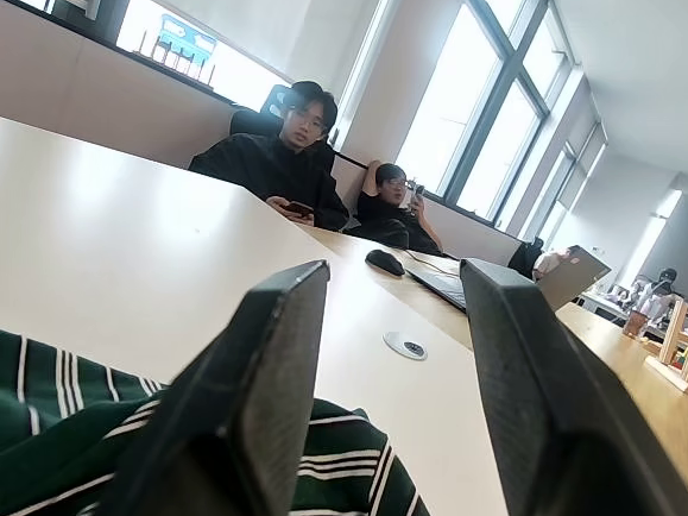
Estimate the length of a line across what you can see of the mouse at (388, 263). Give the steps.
Actual size ≈ 9.7 cm
Edge pixels: (368, 253), (403, 270)
Size in pixels = sqrt((403 - 368)^2 + (270 - 253)^2) = 39 px
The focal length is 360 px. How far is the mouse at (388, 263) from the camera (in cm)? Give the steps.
Distance = focal length * actual size / size in pixels = 360 * 9.7 / 39 = 89.5 cm
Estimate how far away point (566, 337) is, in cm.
6.5
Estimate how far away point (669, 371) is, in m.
1.130
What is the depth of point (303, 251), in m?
0.652
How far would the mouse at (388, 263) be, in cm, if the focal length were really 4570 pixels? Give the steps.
Distance = focal length * actual size / size in pixels = 4570 * 9.7 / 39 = 1136.6 cm
